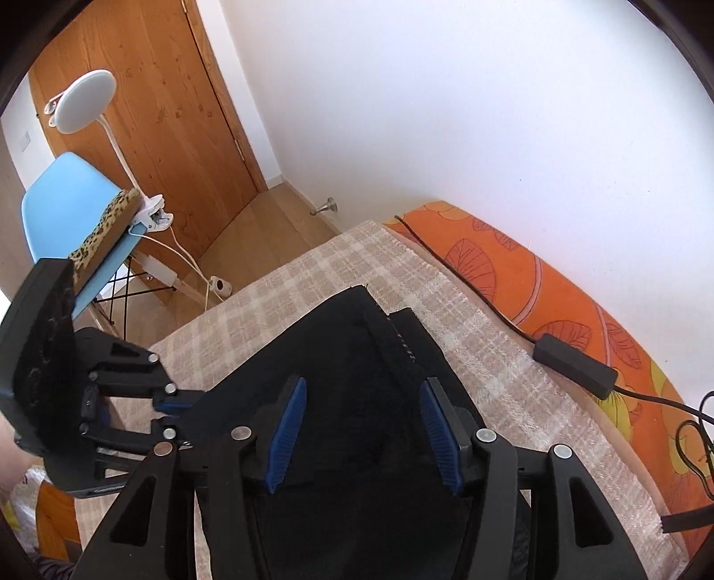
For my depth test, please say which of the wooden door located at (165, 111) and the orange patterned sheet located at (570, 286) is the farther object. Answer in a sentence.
The wooden door sits farther back.
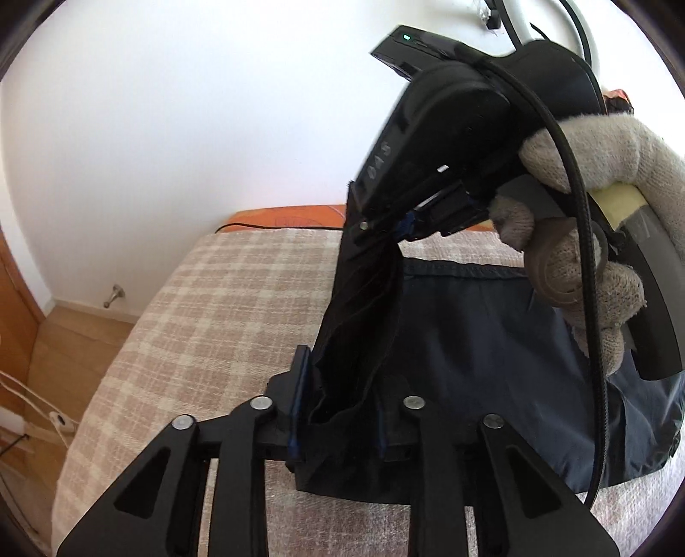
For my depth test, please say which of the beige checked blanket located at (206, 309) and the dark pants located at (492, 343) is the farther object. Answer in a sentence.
The beige checked blanket sits farther back.
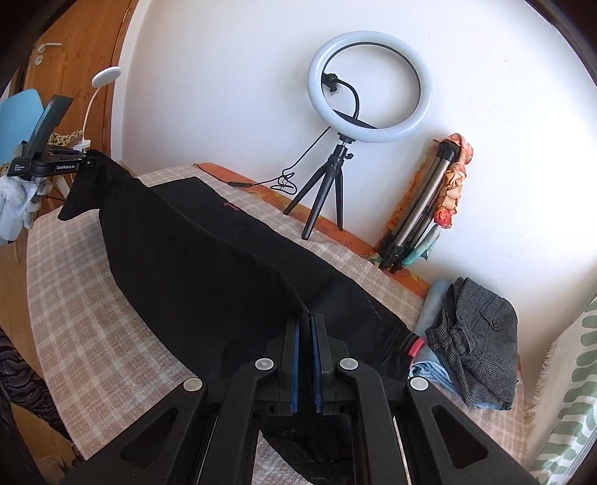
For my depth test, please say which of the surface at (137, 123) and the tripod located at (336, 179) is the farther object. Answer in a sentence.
The surface at (137, 123) sits farther back.
